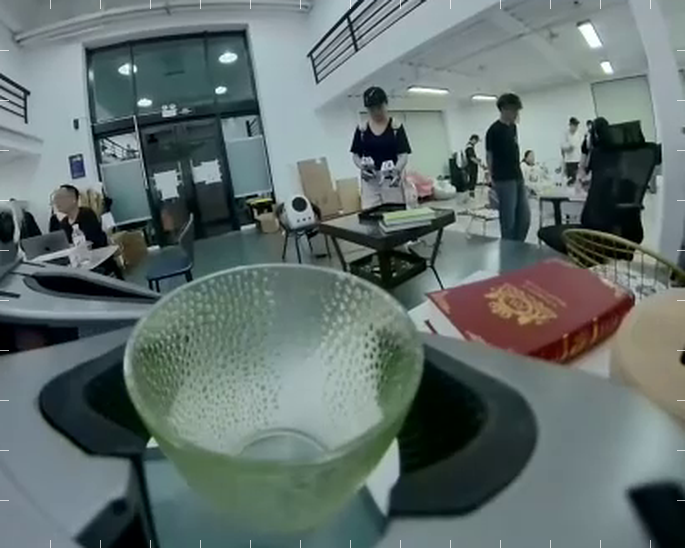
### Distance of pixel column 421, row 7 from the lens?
2.0 meters.

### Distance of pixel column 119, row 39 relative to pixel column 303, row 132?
4.5 meters.

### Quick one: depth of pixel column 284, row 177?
4.9 meters.

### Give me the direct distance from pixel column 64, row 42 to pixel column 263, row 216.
5.6 meters.

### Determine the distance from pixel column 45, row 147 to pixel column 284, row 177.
5.0 meters.

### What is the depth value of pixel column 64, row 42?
1.5 meters.

